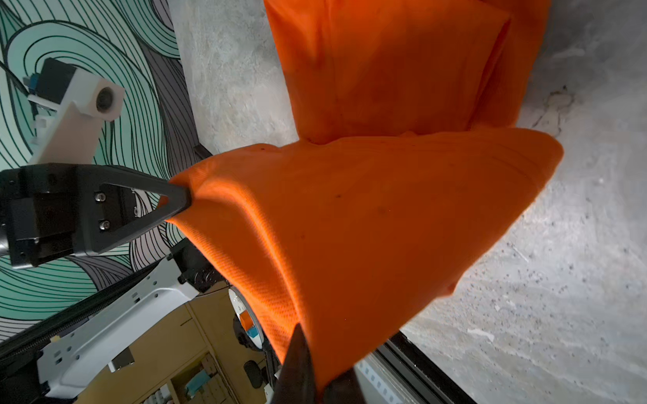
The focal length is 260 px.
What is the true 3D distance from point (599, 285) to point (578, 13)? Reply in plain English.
Point (599, 285) and point (578, 13) sit about 13.8 centimetres from each other.

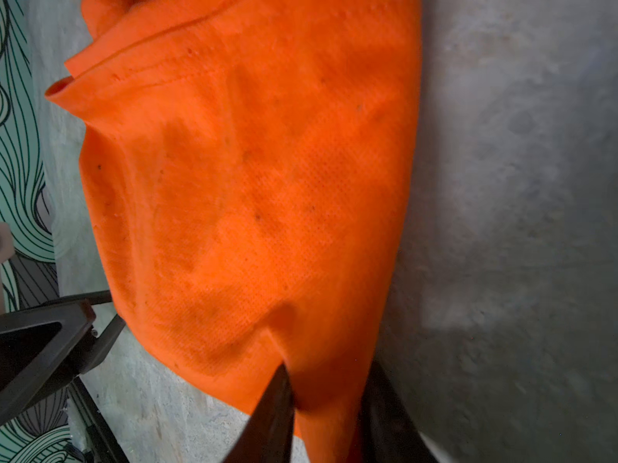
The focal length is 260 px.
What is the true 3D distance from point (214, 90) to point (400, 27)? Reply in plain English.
Point (214, 90) and point (400, 27) sit about 6.9 centimetres from each other.

